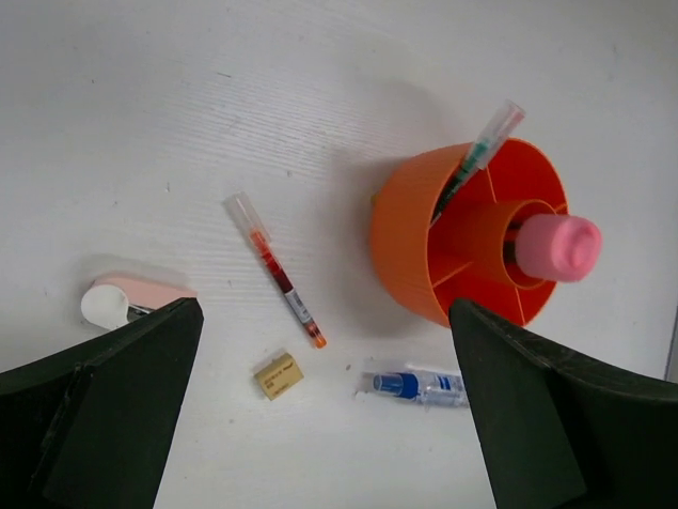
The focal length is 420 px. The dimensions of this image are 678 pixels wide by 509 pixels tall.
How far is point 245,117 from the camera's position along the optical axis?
30.1 centimetres

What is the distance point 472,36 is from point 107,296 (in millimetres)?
373

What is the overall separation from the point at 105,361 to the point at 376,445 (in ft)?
1.14

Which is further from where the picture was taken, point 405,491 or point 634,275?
point 634,275

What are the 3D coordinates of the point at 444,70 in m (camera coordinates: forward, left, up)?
(0.376, -0.095, 0.166)

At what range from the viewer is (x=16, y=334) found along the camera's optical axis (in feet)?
0.83

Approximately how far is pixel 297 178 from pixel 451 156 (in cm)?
11.6

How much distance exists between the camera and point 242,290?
12.37 inches

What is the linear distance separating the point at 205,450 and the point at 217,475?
0.081 ft

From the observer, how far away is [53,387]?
7.5 centimetres

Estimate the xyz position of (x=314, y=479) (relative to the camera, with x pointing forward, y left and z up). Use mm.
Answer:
(362, 22, -198)

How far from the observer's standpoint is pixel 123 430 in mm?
97

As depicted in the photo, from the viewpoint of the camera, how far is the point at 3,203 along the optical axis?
0.799 feet

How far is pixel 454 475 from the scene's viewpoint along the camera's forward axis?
0.44m

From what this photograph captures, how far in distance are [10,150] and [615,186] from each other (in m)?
0.60

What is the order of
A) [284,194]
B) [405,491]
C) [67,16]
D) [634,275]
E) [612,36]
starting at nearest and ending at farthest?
[67,16] < [284,194] < [405,491] < [612,36] < [634,275]

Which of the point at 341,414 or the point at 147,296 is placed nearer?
the point at 147,296

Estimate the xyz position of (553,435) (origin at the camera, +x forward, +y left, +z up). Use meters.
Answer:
(0.078, -0.041, -0.034)

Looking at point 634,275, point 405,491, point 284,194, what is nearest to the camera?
point 284,194

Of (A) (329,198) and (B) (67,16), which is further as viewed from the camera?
(A) (329,198)

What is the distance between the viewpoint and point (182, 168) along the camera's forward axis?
0.28 meters

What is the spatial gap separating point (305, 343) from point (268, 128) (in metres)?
0.17

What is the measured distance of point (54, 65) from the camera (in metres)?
0.25
